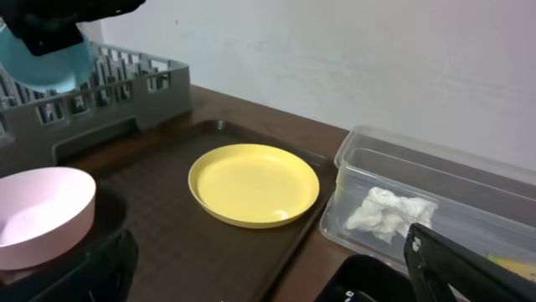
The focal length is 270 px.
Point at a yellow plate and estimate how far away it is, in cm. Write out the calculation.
Position in the image: (252, 181)
Opposite edges: (189, 186), (318, 186)
Size in pixels = 318 − 189 = 129 px
Actual size ≈ 18.1 cm
Distance = focal length × actual size ÷ size in pixels = 270 × 18.1 ÷ 129 = 37.9 cm
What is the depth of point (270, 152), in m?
0.459
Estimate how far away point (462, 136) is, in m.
0.502
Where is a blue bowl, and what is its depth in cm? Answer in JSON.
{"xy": [59, 70], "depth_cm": 37.5}
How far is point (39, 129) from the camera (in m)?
0.372
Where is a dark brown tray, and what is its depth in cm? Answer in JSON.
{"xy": [213, 261], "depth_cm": 28.5}
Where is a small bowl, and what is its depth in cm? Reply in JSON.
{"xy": [47, 200], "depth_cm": 31.8}
